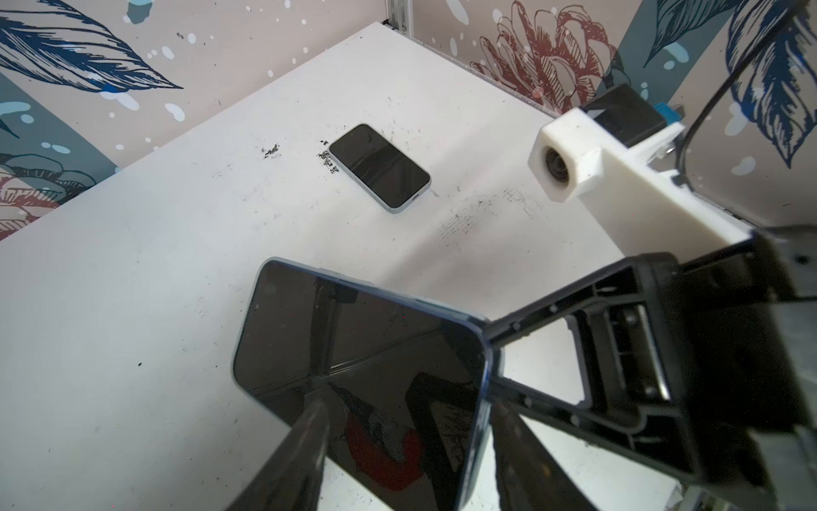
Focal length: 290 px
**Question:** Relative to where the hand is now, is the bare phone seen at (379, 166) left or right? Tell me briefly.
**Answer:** Left, as far as I can tell.

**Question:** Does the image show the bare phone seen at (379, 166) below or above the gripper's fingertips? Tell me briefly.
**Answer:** The bare phone seen at (379, 166) appears above the gripper's fingertips in the image.

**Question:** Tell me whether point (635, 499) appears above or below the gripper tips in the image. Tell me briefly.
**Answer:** In the image, point (635, 499) is below the gripper tips.

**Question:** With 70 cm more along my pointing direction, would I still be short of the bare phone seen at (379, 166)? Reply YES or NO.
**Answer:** NO

